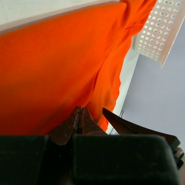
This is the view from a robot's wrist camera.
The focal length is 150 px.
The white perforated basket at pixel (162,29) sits 31 centimeters from the gripper's fingertips.
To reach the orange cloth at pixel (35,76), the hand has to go left.
